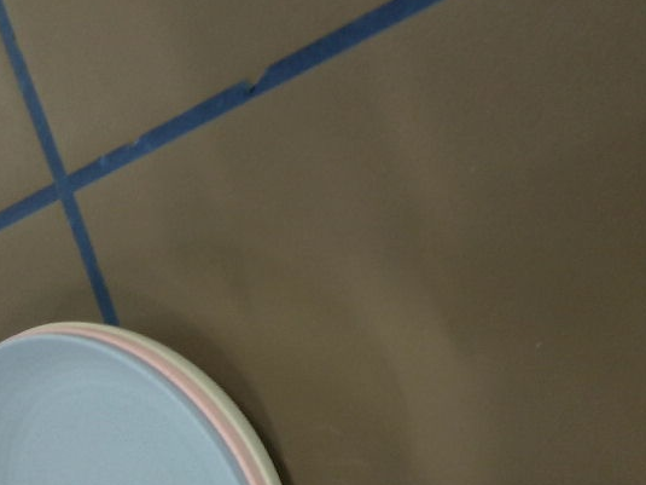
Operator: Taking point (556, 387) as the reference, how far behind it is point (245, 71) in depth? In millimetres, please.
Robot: Roughly 35mm farther from the camera.
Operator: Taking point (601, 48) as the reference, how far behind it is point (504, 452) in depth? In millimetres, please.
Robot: Roughly 32mm farther from the camera.
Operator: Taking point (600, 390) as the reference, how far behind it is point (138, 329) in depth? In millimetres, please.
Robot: Roughly 82mm farther from the camera.
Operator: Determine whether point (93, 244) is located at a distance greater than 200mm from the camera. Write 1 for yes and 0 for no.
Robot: 1
